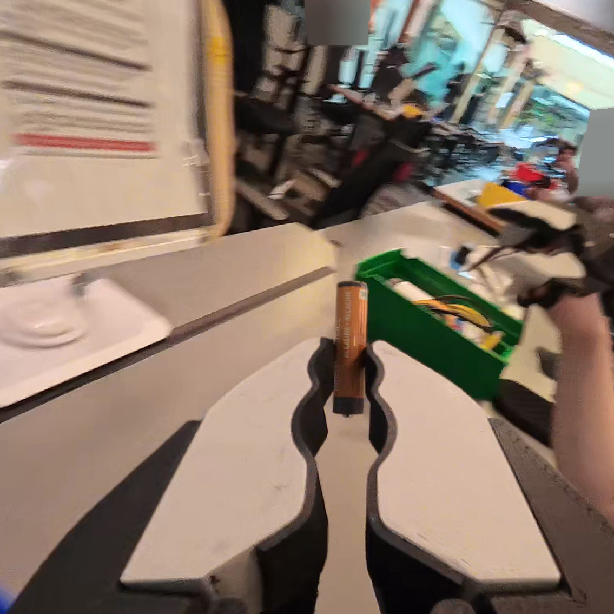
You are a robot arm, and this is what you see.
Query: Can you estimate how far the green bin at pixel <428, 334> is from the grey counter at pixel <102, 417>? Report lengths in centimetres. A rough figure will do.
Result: Approx. 45 cm
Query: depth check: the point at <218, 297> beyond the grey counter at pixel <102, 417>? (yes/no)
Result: Yes
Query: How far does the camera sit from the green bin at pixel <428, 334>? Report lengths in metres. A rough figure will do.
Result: Approx. 0.66 m
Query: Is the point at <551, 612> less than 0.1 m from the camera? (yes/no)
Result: Yes
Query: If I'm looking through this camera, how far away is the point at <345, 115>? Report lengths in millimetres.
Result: Approx. 4957 mm
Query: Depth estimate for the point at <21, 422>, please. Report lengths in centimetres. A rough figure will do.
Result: Approx. 39 cm
